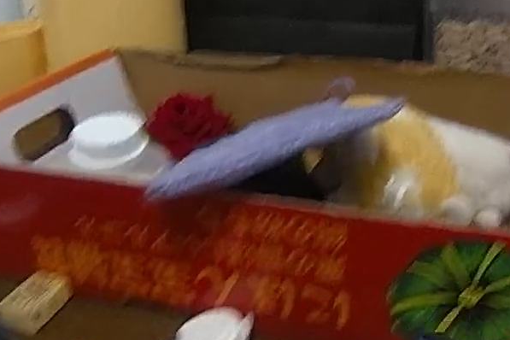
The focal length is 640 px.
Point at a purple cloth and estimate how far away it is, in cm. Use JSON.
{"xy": [265, 143], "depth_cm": 23.5}
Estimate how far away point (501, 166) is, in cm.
31.7
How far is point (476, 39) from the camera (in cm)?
54.9
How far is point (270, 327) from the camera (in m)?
0.268
